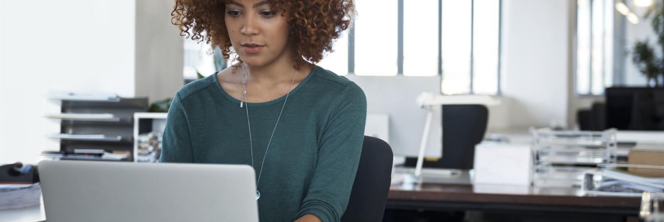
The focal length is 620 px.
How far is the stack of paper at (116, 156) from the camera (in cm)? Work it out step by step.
Opposite edges: (101, 155), (128, 157)
True size: about 11.3 cm
Apparent size = sqrt((128 - 101)^2 + (157 - 155)^2) = 27 px
Distance from the camera = focal length * true size / apparent size = 620 * 11.3 / 27 = 259.5 cm
